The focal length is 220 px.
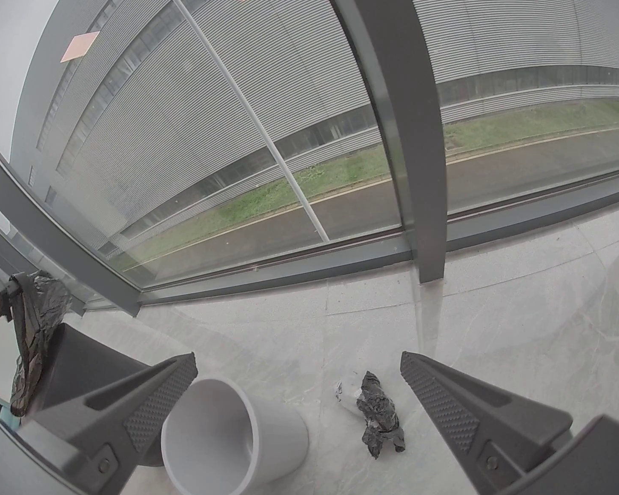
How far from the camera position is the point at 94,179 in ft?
1.763

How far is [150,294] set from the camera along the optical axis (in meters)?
1.028

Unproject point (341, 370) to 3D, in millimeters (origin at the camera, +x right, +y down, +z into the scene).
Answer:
(80, 294, 490)

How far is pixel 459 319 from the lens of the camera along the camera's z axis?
1.461ft

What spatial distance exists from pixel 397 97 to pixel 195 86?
39.8 cm

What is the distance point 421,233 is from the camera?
40.8 centimetres

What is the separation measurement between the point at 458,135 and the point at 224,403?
0.783 m

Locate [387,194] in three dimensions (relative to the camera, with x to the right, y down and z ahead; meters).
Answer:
(0.199, -0.134, 0.544)

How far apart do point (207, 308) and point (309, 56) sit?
885 millimetres

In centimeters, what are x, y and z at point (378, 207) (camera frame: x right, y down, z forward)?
(18.5, -10.6, 57.6)

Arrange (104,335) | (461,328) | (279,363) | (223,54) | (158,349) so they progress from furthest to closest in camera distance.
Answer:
(104,335), (158,349), (279,363), (461,328), (223,54)

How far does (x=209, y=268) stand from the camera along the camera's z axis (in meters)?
0.857

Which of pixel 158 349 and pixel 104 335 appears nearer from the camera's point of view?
pixel 158 349

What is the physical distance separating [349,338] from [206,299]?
2.078 ft

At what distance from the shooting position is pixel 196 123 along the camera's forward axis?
16.74 inches

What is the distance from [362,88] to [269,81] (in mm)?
182

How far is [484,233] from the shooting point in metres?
0.498

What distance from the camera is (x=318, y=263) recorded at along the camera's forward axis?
67.7 centimetres

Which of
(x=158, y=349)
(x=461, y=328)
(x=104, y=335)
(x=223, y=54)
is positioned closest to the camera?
(x=223, y=54)

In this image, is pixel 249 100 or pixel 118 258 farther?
pixel 118 258

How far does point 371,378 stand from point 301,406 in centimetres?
19.5

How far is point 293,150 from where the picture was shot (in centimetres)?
47.4

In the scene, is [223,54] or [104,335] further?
[104,335]
